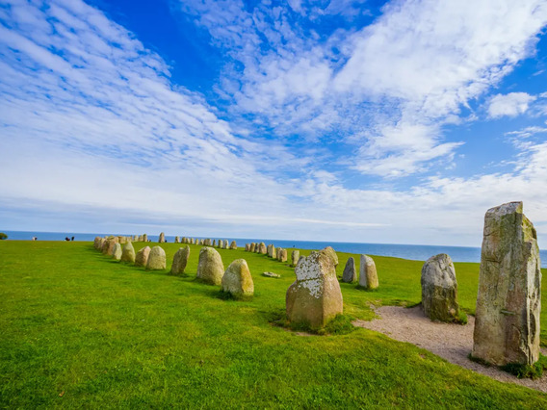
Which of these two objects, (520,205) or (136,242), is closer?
(520,205)

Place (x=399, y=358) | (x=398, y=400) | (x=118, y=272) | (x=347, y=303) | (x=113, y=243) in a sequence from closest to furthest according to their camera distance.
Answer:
(x=398, y=400) < (x=399, y=358) < (x=347, y=303) < (x=118, y=272) < (x=113, y=243)

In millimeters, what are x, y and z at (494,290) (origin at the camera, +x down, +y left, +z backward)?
(2024, -5205, -6282)

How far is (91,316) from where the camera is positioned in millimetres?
8521

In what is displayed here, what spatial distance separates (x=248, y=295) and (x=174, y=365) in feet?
20.1

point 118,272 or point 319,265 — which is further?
point 118,272

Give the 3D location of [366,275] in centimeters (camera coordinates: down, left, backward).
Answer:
(423, -552, -1609)

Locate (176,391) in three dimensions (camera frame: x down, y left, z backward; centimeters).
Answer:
(331, 170, -494)

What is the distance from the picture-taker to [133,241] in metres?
48.2

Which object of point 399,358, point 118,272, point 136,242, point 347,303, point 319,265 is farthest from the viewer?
point 136,242

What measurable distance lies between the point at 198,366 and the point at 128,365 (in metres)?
1.40

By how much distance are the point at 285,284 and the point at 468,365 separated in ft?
34.4

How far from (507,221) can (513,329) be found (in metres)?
2.42

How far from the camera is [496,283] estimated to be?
6273 mm

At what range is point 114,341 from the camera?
6.80m

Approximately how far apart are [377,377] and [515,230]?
15.1 feet

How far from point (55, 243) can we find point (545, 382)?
46128 mm

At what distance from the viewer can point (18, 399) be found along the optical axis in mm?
4527

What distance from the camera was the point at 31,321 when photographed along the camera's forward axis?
25.5 feet

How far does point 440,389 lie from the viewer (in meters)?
5.08

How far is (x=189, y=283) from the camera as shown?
568 inches

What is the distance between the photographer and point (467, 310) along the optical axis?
1153 centimetres

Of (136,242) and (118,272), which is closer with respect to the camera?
(118,272)
